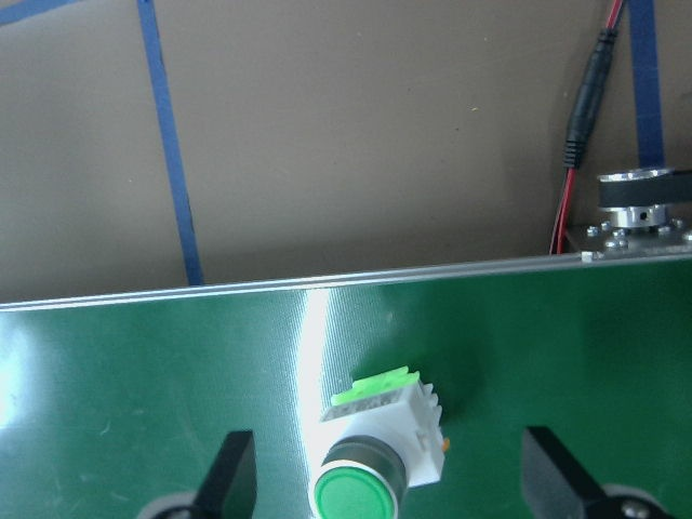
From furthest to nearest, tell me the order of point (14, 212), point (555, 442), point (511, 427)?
point (14, 212)
point (511, 427)
point (555, 442)

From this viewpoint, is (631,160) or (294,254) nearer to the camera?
(631,160)

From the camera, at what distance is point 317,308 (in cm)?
20.4

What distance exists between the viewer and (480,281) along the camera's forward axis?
0.18 m

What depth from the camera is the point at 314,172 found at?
265mm

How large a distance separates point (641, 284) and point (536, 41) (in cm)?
12.3

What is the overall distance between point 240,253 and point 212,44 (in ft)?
0.37

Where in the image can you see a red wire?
(567, 199)

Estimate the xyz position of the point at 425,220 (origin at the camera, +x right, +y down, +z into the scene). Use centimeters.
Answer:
(3.8, -2.0, 25.4)

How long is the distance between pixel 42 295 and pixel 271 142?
195mm

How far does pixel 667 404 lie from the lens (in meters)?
0.17

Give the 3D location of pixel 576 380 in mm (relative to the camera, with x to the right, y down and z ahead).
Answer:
(81, 44, 179)

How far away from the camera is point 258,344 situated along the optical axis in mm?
214

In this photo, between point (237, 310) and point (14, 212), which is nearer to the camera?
point (237, 310)

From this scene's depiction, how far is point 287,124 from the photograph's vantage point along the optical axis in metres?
0.27

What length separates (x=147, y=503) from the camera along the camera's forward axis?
0.806 feet

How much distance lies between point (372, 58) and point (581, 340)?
0.16m

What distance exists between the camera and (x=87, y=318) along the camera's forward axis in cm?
23.7

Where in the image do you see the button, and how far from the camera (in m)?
[380, 453], 0.167 m
